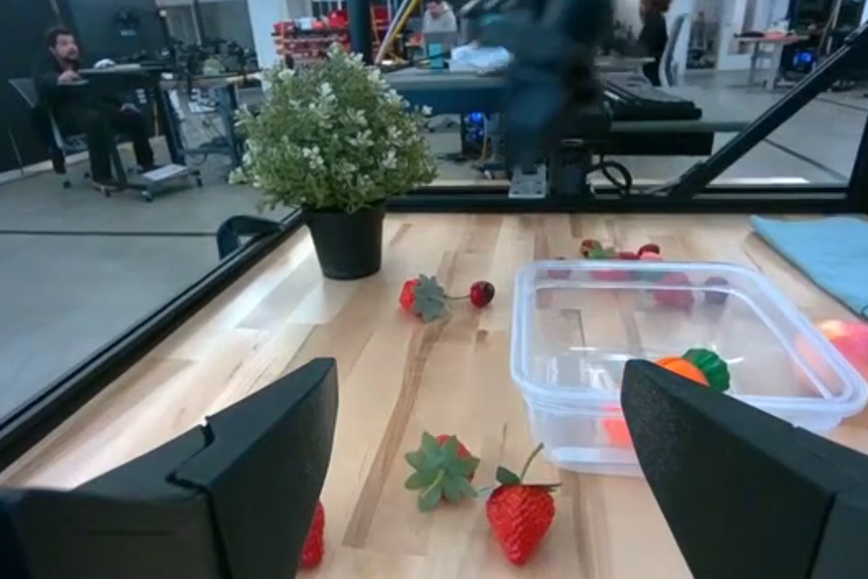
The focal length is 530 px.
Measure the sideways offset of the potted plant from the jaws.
left: 9.8 centimeters
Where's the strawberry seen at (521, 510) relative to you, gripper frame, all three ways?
right: 3.2 centimeters, then down: 13.1 centimeters, then forward: 10.6 centimeters
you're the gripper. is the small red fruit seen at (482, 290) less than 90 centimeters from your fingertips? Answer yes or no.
yes
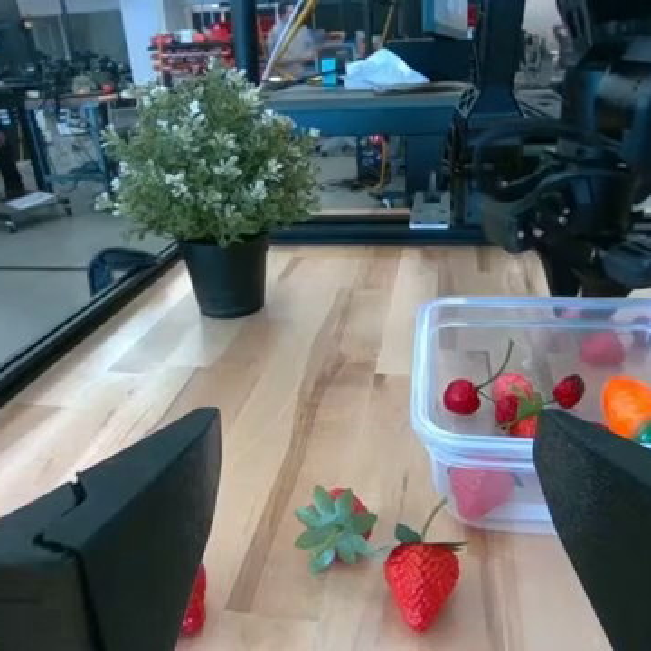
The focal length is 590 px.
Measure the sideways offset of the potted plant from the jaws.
left: 10.0 centimeters
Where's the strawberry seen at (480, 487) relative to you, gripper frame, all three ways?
right: 6.3 centimeters, then down: 11.0 centimeters, then forward: 14.1 centimeters
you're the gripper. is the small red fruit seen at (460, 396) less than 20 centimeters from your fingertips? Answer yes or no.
no
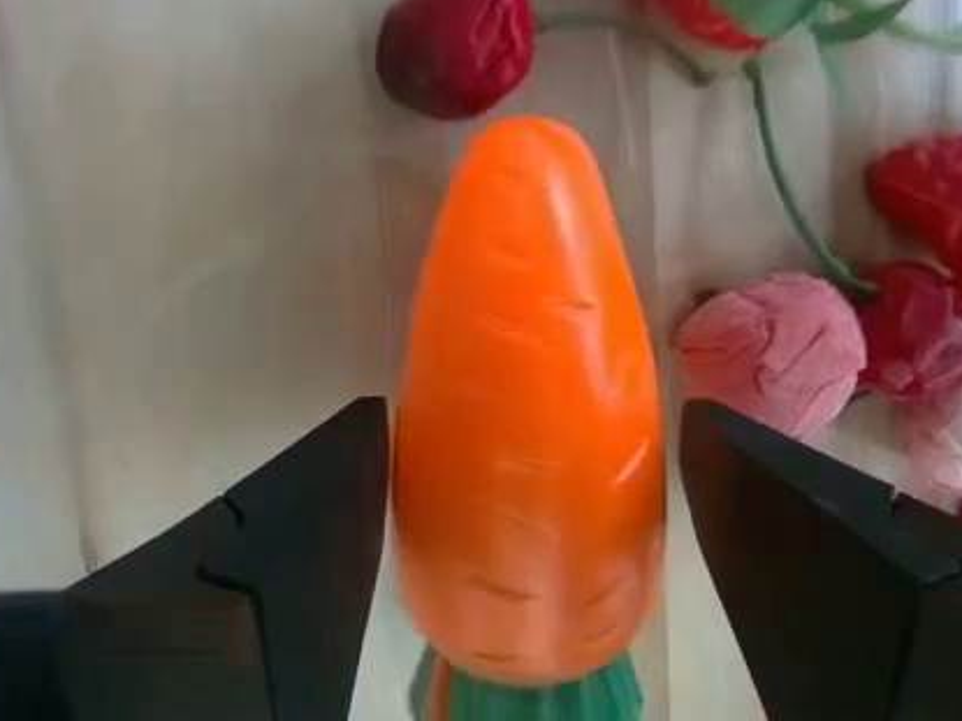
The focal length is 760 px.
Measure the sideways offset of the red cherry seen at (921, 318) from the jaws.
right: 5.7 centimeters
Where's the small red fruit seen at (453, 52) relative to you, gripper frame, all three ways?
left: 1.4 centimeters, then up: 5.2 centimeters, then forward: 0.2 centimeters
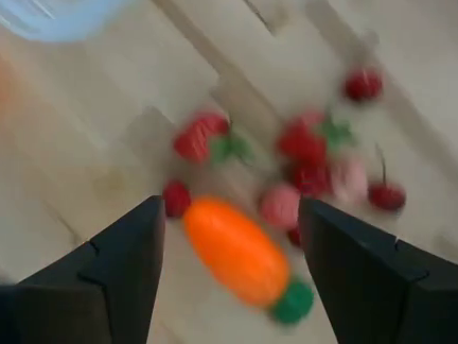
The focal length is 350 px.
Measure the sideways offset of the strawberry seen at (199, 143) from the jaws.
left: 1.5 centimeters
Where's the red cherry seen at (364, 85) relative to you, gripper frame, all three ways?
right: 8.5 centimeters, then up: 2.1 centimeters, then forward: 11.7 centimeters
